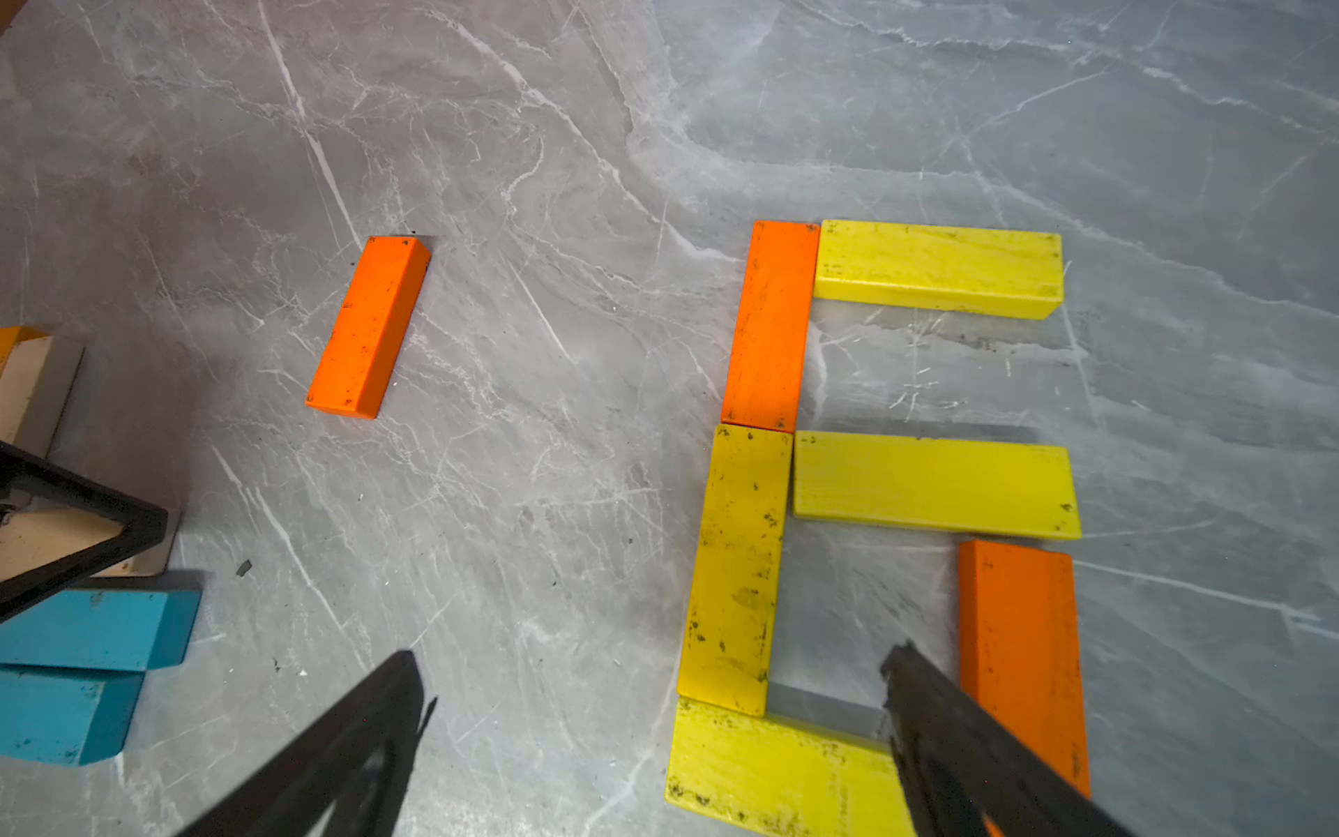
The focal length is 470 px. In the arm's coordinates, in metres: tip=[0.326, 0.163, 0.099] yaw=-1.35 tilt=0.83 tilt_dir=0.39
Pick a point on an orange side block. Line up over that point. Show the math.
Orange side block: at (1015, 582)
Going straight down, the gripper lands at: (695, 644)
Offset right in the picture ≈ 0.104 m
Offset up in the picture ≈ 0.020 m
Picture right, in the arm's axes = (cos(yaw), sin(yaw)) = (cos(-1.35), sin(-1.35)) = (0.219, -0.976)
Picture up, in the arm's axes = (-sin(yaw), cos(yaw)) = (0.976, 0.219)
Move = offset right * picture right + offset up * picture up = 0.104 * (0.219, -0.976) + 0.020 * (0.976, 0.219) = (0.042, -0.097) m
New position = tip + move = (0.326, 0.163) + (0.042, -0.097) = (0.368, 0.066) m
Length of the move = sqrt(0.042^2 + (-0.097)^2) = 0.106 m
Lined up before moving (within 0.02 m)? 0.106 >= 0.02, so no
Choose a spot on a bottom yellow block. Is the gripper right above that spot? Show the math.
Bottom yellow block: at (783, 777)
Going straight down, the gripper lands at: (695, 644)
Offset right in the picture ≈ 0.027 m
Offset up in the picture ≈ -0.035 m
Picture right, in the arm's axes = (cos(yaw), sin(yaw)) = (cos(-1.35), sin(-1.35)) = (0.219, -0.976)
Picture up, in the arm's axes = (-sin(yaw), cos(yaw)) = (0.976, 0.219)
Move = offset right * picture right + offset up * picture up = 0.027 * (0.219, -0.976) + (-0.035) * (0.976, 0.219) = (-0.028, -0.034) m
New position = tip + move = (0.326, 0.163) + (-0.028, -0.034) = (0.298, 0.129) m
Length of the move = sqrt((-0.028)^2 + (-0.034)^2) = 0.044 m
Lined up (within 0.02 m)? 0.044 >= 0.02, so no
